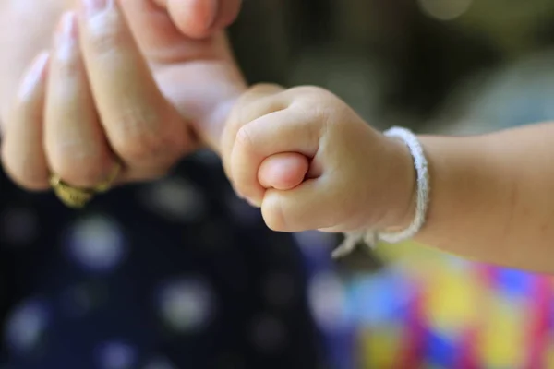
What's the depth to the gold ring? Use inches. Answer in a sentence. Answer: The gold ring is at a depth of 12 inches.
